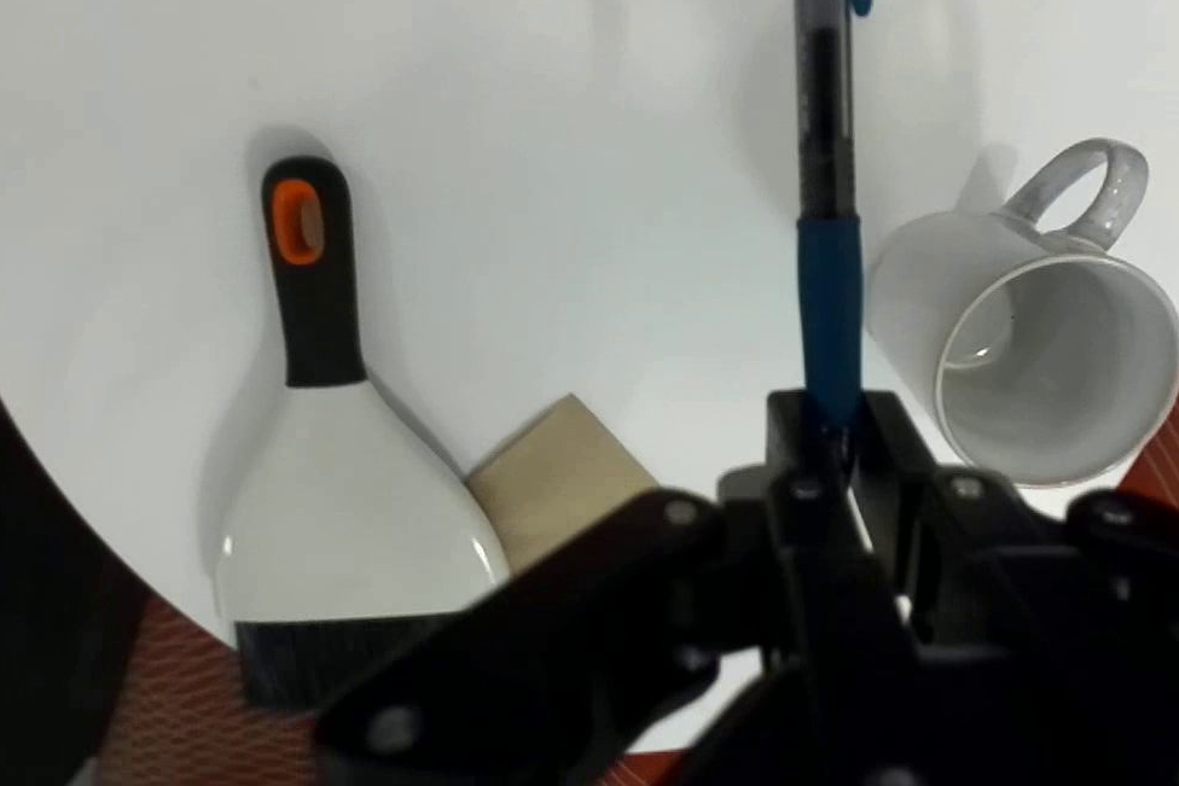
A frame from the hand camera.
Judging from the image, the black handle is about 0.099 metres long.
In this image, the depth of the black handle is roughly 0.382 metres.
